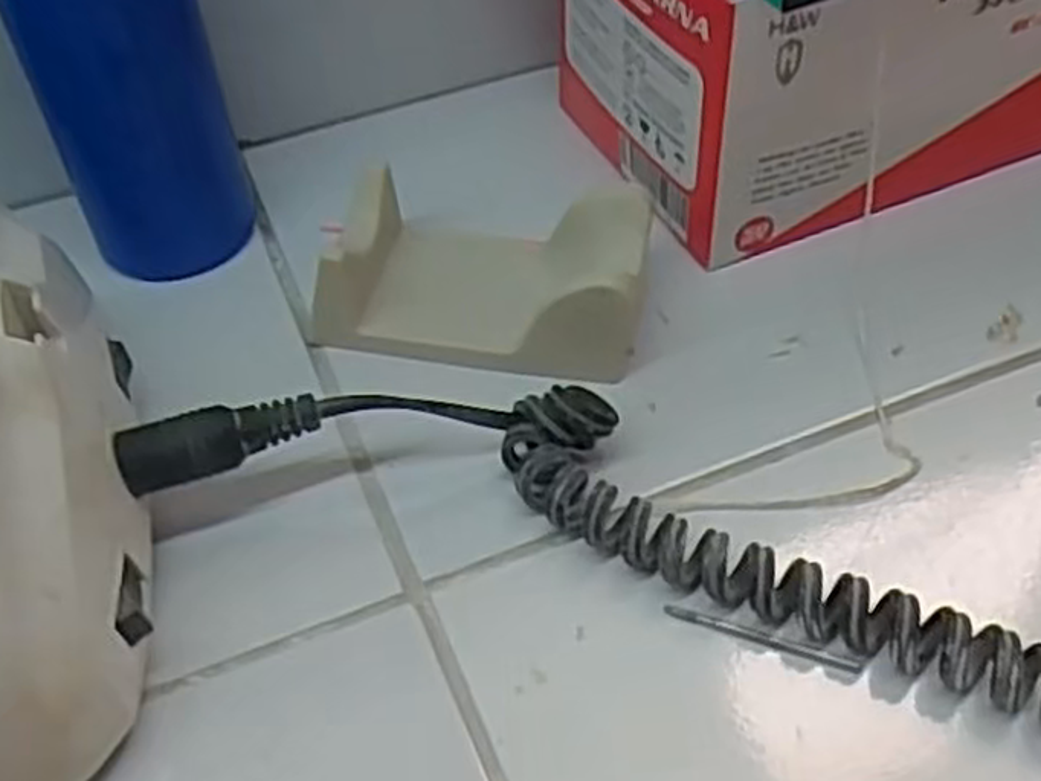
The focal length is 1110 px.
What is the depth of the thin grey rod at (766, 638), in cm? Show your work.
Edges: (667, 604), (866, 664)
True span: about 4.6 cm
Span in the image = sqrt((866 - 667)^2 + (664 - 604)^2) = 208 px
Depth = focal length * true span / span in the image = 1110 * 4.6 / 208 = 24.5 cm
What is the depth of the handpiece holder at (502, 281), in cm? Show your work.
Edges: (319, 259), (645, 291)
True span: about 9.2 cm
Span in the image = sqrt((645 - 319)^2 + (291 - 259)^2) = 328 px
Depth = focal length * true span / span in the image = 1110 * 9.2 / 328 = 31.1 cm
